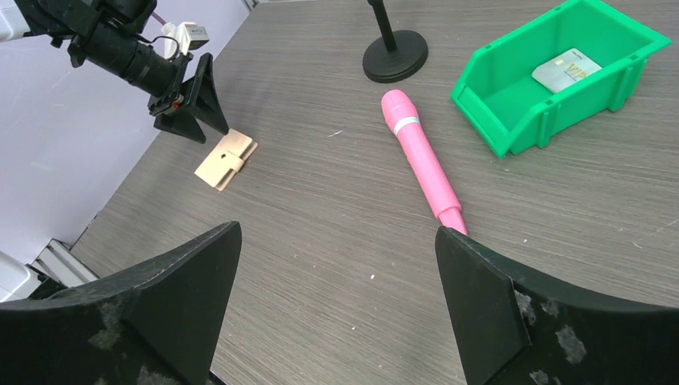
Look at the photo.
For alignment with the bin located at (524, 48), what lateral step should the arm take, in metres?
0.230 m right.
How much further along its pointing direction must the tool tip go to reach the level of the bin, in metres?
0.329 m.
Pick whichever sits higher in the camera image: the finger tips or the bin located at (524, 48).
The bin located at (524, 48).
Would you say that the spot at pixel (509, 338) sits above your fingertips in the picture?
No.
